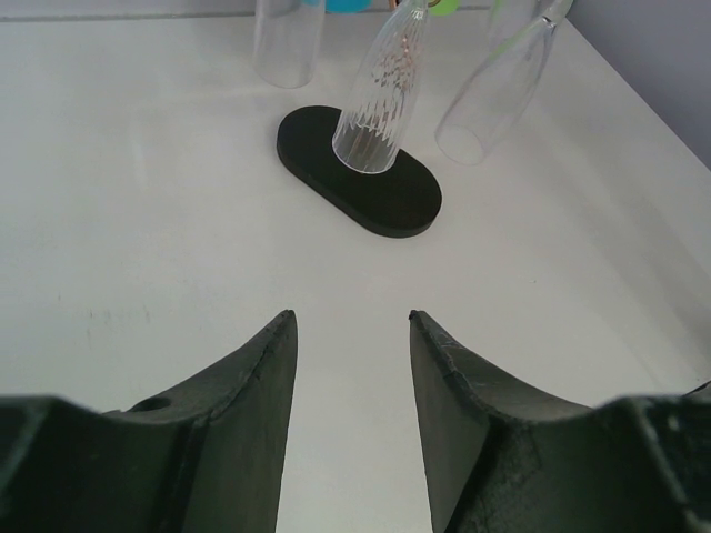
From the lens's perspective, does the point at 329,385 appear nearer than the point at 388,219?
Yes

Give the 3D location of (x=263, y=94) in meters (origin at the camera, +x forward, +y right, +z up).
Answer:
(0.564, -0.124, 0.226)

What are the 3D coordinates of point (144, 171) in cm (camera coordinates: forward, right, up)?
(46.5, -23.2, 10.4)

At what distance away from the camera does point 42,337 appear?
0.362 meters

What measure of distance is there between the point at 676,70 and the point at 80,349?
98.1cm

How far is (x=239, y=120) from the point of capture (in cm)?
53.2

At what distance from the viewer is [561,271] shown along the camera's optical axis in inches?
20.52

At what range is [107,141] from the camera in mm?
475

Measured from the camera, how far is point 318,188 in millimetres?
494

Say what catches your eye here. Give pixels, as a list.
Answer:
- ribbed clear glass (383, 93)

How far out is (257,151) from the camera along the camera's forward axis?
1.682ft

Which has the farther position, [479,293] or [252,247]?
[479,293]

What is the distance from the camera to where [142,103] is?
0.513 meters

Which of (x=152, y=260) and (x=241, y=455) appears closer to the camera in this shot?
(x=241, y=455)

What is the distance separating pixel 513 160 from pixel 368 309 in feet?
1.076

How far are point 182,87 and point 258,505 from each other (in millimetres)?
566

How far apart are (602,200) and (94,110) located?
0.663m

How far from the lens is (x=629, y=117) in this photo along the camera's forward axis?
72.7cm
